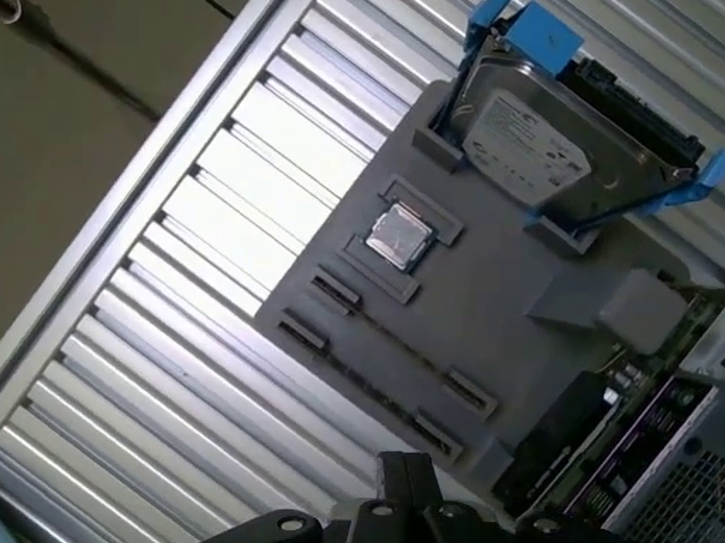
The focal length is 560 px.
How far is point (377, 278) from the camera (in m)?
0.360
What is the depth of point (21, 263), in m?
1.149
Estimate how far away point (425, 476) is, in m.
0.146
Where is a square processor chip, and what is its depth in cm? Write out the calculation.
Position in the image: (399, 236)
Edges: (377, 219), (422, 253)
Apparent size = sqrt((422 - 377)^2 + (253 - 219)^2) = 56 px
Physical size: about 3.6 cm
Depth = focal length * physical size / apparent size = 560 * 3.6 / 56 = 36.0 cm
